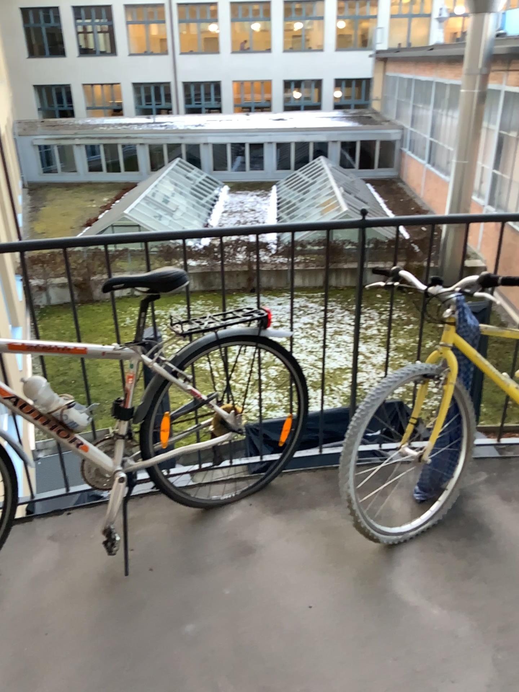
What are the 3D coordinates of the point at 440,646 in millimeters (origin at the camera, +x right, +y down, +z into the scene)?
(524, 884, 1639)

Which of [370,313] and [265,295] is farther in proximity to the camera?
[370,313]

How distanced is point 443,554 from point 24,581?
139cm

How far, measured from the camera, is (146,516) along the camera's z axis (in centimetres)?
212

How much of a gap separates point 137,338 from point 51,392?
13.4 inches

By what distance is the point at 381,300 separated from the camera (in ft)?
7.41

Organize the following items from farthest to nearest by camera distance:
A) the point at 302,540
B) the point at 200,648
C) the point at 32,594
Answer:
the point at 302,540
the point at 32,594
the point at 200,648

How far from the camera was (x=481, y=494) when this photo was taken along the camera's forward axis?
2.19 m

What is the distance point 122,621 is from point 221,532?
1.50 feet

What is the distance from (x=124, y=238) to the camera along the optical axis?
1842 millimetres

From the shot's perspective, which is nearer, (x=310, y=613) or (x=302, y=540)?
(x=310, y=613)

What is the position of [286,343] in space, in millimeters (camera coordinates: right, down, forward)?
(105, 18, 2125)

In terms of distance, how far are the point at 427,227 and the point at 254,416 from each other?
0.95 metres

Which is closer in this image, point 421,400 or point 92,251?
point 92,251

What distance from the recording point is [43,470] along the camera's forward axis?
2123 mm

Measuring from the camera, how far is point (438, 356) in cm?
205

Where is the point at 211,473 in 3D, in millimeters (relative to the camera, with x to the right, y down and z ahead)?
(-189, 535, 2268)

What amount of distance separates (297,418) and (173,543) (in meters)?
0.66

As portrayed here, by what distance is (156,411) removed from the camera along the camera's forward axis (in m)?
1.96

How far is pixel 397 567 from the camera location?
74.2 inches

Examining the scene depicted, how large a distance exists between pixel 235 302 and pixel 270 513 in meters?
0.79

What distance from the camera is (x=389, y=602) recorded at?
5.79 feet

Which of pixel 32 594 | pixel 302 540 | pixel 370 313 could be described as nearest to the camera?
pixel 32 594
